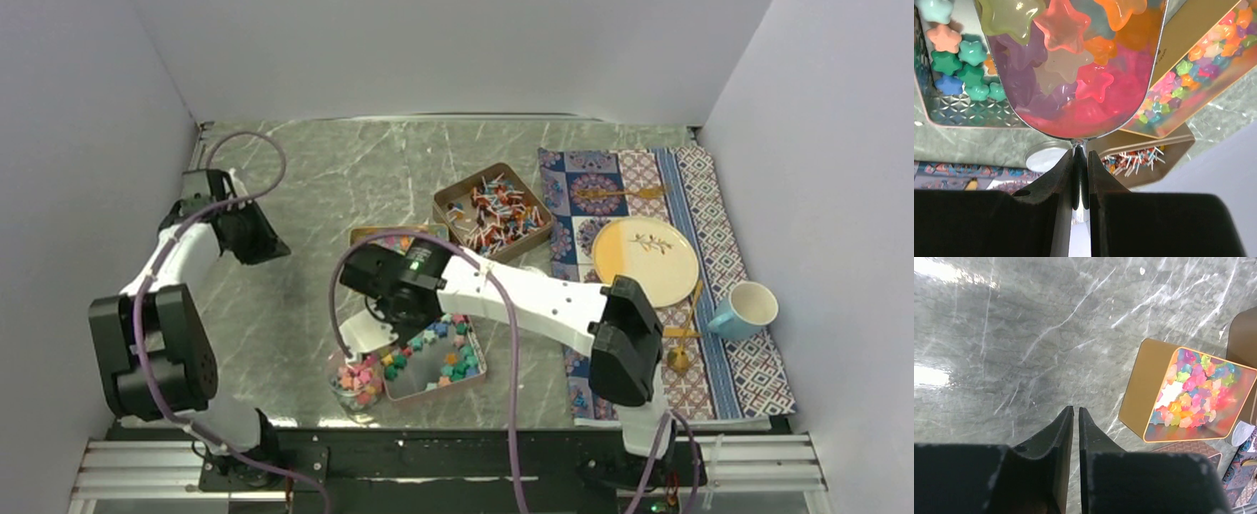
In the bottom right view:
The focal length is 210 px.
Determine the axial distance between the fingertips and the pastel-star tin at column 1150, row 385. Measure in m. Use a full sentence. The approach depth from the fingertips to the pastel-star tin at column 1150, row 385 is about 0.070 m.
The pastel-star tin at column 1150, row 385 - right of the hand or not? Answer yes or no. Yes.
